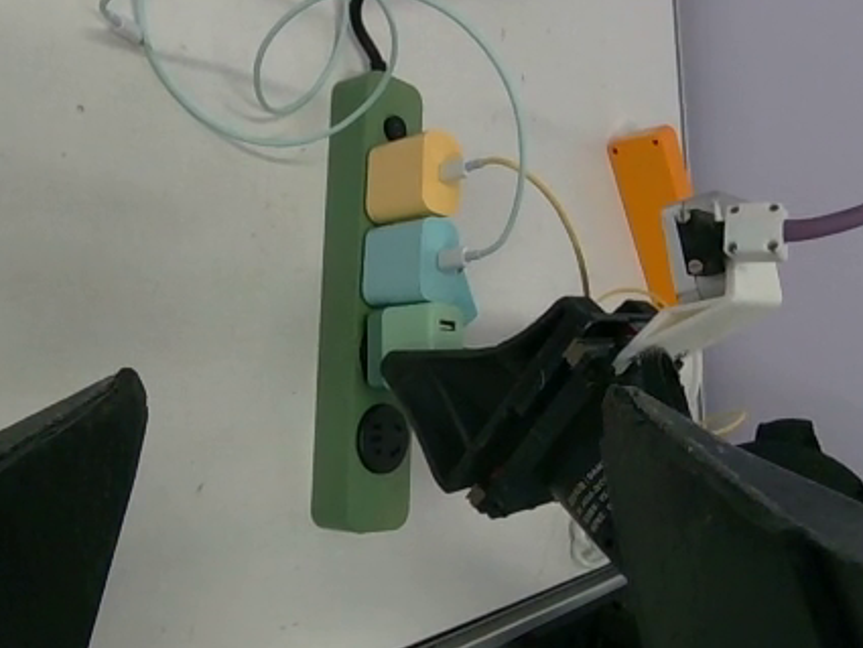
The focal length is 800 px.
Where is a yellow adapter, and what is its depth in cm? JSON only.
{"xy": [413, 177], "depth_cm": 39.5}
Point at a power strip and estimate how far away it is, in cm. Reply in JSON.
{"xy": [362, 435], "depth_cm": 40.6}
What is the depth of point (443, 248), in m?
0.394
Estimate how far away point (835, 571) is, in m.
0.069
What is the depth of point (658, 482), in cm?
11.6
